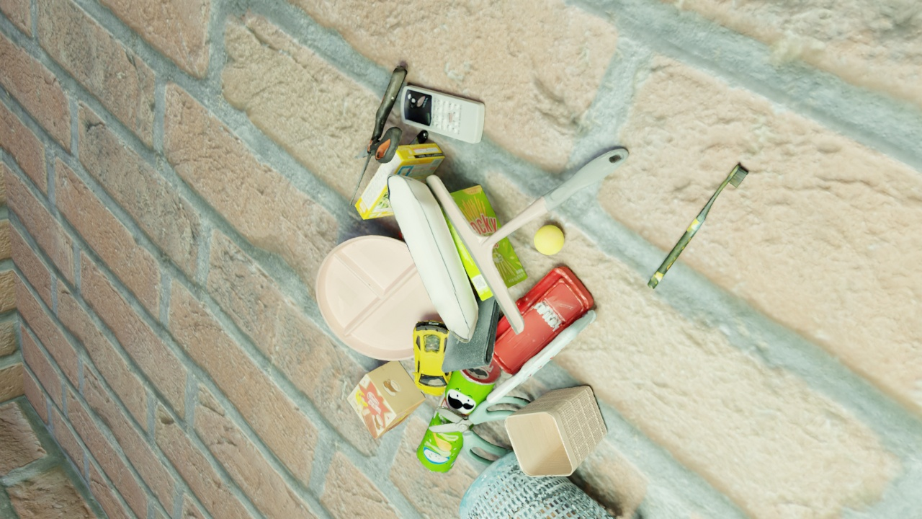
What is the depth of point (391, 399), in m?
1.15
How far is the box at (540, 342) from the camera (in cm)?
92.2
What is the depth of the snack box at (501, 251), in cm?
94.1
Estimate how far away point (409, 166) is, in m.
1.00
